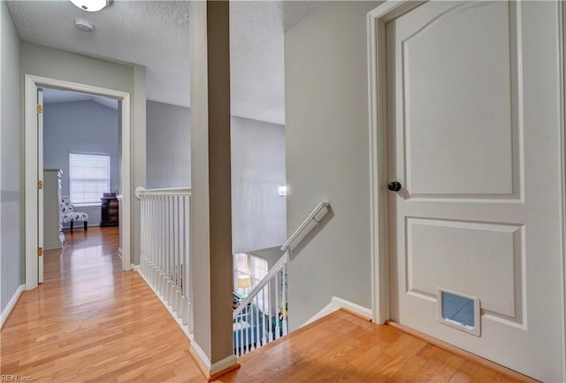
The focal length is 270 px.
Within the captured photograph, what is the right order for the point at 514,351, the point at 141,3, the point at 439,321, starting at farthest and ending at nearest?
the point at 141,3 → the point at 439,321 → the point at 514,351

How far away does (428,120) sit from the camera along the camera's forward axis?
1.57m

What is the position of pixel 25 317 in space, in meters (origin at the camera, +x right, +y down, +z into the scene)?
(-1.90, 0.92, 1.95)

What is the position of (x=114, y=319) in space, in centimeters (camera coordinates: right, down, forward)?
(-121, 92, 190)

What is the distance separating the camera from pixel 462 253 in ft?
4.70

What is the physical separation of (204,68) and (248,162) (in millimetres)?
4611

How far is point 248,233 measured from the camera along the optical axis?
18.9ft

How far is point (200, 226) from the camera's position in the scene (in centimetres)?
134

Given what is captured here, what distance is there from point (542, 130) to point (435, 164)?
46 centimetres

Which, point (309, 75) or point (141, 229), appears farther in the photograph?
point (141, 229)

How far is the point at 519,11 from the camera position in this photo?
4.10 ft

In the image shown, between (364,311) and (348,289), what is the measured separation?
0.59 ft

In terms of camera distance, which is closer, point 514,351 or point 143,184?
point 514,351

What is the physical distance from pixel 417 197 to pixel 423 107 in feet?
1.78

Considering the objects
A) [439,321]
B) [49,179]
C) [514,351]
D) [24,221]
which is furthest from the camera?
[49,179]

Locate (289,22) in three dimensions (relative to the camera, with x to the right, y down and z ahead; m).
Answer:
(0.06, -1.52, 2.39)

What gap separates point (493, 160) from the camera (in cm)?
133

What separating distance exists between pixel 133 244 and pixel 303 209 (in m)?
2.09

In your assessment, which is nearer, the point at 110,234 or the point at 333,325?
the point at 333,325

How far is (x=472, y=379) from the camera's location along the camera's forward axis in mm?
1224

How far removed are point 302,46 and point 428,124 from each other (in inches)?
53.7

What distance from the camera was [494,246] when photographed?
1.32 metres

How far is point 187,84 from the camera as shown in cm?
381
